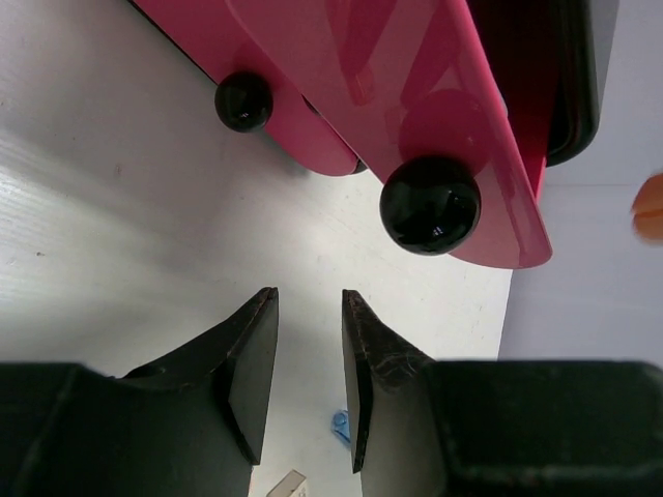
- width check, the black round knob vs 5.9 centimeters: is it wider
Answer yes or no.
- No.
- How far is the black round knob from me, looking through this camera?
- 11.4 centimeters.
